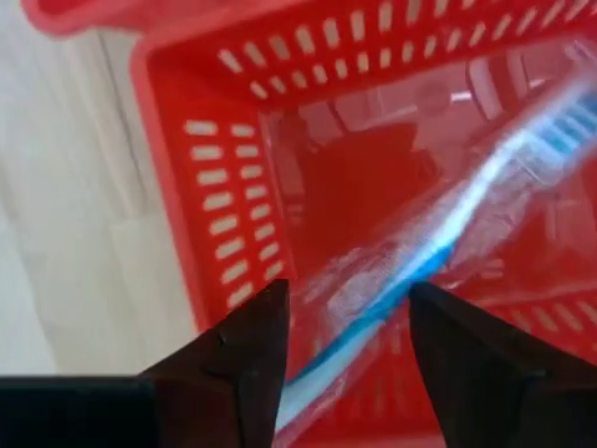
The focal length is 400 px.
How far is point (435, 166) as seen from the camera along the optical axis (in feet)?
0.450

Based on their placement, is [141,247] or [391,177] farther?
[141,247]

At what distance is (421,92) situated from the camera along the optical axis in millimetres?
134

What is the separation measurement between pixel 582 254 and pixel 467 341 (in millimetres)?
90

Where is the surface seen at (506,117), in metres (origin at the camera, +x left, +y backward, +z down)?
(-0.069, -0.131, -0.035)

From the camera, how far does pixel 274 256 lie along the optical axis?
0.472 feet

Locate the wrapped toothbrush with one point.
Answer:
[455,224]

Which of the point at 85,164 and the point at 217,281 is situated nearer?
the point at 217,281

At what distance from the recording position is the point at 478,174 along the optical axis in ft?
0.441

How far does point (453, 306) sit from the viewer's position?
8.5cm

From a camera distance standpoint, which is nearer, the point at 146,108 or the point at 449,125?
the point at 146,108

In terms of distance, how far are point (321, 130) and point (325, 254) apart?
4.5cm

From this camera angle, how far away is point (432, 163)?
0.137m

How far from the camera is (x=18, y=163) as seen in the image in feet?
0.557

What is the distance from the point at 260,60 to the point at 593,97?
0.347 ft

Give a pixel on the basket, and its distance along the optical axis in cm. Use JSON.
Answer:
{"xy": [208, 187], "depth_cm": 11.7}

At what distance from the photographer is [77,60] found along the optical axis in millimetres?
157

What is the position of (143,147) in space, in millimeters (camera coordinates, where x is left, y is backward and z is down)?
(60, -158, -30)

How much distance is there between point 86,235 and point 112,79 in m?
0.064
